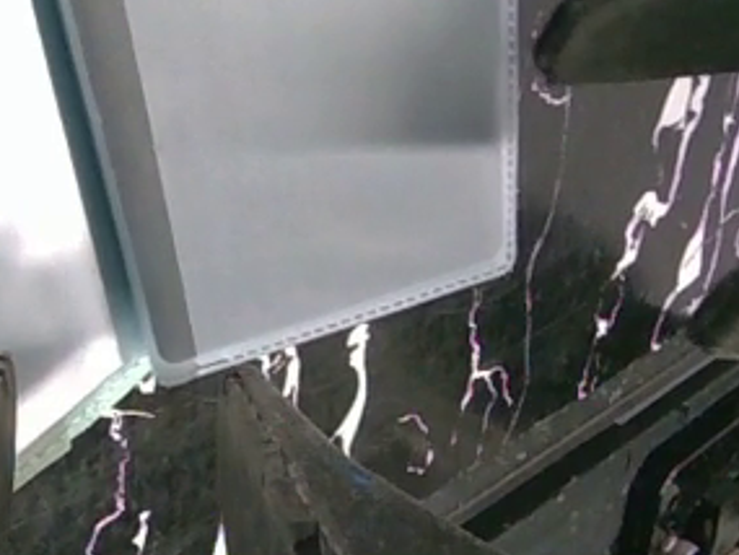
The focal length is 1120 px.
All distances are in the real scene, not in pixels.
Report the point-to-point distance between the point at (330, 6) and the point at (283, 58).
The 3D distance between the point at (330, 6) and the point at (283, 58) comes to 9 mm.
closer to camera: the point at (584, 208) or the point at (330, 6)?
Between the point at (584, 208) and the point at (330, 6), the one closer to the camera is the point at (330, 6).
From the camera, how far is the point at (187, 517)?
From where the picture was taken, the point at (187, 517) is about 201 mm away.
